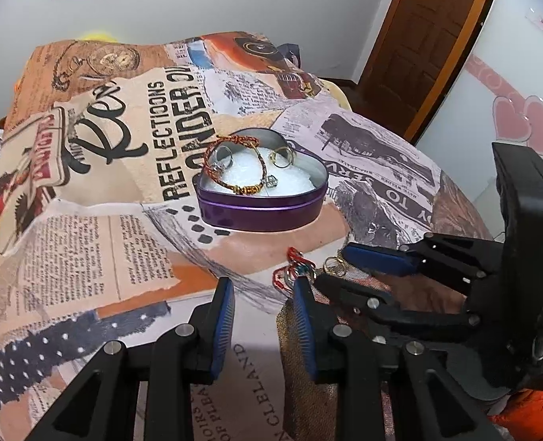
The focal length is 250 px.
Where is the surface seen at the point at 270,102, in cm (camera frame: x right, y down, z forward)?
(0.0, -18.0, 34.2)

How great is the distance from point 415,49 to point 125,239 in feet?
6.92

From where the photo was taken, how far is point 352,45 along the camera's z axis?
160.5cm

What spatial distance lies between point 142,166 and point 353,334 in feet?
0.72

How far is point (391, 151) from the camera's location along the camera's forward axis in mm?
293

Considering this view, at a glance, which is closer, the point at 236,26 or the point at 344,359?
the point at 344,359

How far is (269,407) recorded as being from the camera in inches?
3.71

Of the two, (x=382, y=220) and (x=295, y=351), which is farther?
(x=382, y=220)

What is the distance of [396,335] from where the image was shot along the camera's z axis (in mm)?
101

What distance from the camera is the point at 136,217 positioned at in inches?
6.35

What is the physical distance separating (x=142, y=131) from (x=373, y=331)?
280 millimetres

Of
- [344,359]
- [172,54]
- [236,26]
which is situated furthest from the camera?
[236,26]

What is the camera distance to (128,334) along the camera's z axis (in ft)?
0.32

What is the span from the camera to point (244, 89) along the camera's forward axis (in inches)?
13.12

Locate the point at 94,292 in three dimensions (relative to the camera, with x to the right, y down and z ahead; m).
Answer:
(-0.098, 0.040, 0.105)

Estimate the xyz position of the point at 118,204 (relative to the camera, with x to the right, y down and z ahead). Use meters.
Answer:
(-0.121, -0.013, 0.165)

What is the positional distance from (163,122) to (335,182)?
20.4cm

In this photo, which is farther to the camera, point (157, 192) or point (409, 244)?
point (157, 192)

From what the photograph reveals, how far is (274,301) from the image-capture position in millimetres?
149

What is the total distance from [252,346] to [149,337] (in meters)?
0.05

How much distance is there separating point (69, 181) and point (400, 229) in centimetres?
30.7

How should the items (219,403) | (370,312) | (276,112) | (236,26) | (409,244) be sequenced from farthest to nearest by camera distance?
(236,26) > (276,112) > (409,244) > (370,312) > (219,403)

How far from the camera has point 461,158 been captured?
0.89m
